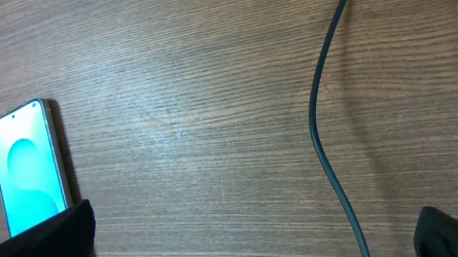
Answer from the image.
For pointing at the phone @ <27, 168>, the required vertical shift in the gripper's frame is down.
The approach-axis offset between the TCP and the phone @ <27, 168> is 144 mm.
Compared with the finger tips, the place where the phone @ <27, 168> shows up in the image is higher.
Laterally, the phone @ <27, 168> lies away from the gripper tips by 183 mm left.
